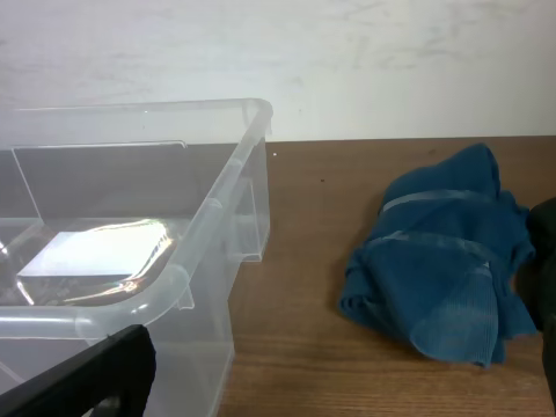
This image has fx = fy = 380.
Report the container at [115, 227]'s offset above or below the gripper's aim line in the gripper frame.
Down: 5.0 inches.
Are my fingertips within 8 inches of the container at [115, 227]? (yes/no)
No.
